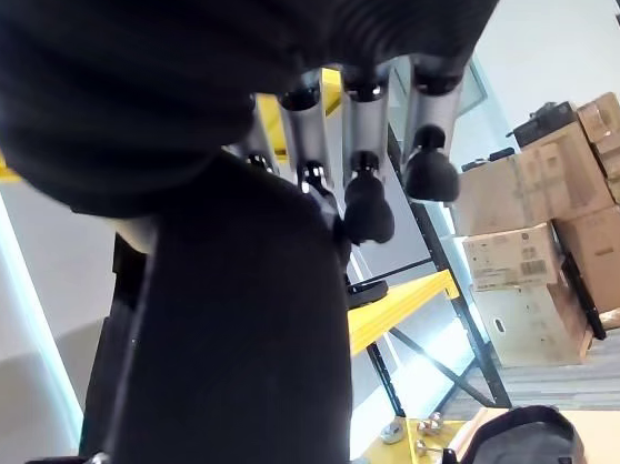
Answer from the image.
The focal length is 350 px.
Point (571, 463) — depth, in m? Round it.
Approx. 0.38 meters.

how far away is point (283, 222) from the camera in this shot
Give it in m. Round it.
Approx. 0.08 meters.

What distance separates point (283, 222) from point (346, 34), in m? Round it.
Approx. 0.04 meters.

